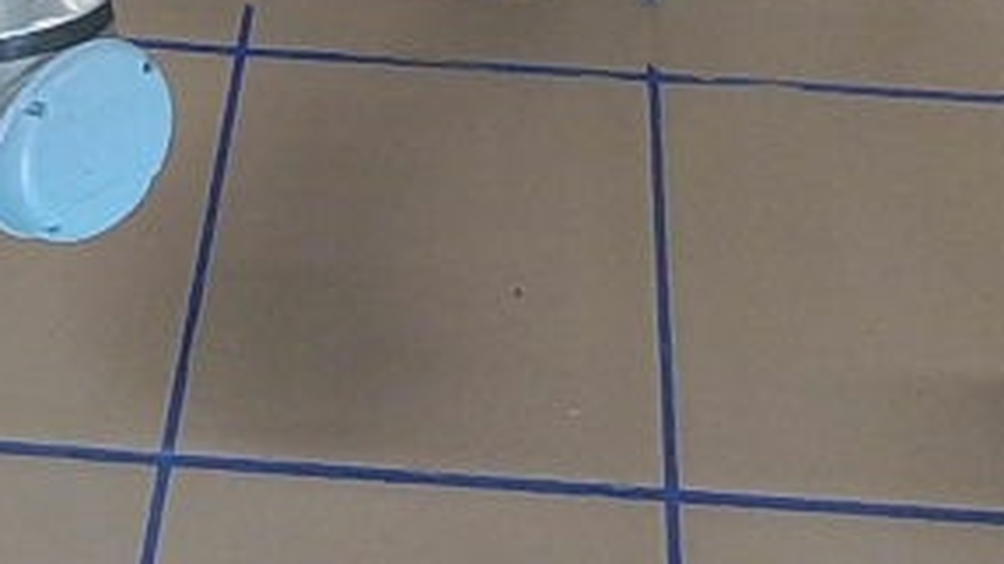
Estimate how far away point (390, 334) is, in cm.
108.5
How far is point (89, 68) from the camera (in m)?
0.69
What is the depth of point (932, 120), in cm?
121.4
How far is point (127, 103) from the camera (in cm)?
72.2
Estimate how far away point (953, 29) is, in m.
1.27
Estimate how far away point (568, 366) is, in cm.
107.0
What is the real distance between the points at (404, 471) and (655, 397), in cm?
21.5
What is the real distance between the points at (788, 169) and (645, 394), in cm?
26.8
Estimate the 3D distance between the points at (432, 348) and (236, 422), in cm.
17.2
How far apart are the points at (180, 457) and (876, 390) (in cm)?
57.1
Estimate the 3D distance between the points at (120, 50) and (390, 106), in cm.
53.1
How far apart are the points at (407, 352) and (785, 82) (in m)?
0.46
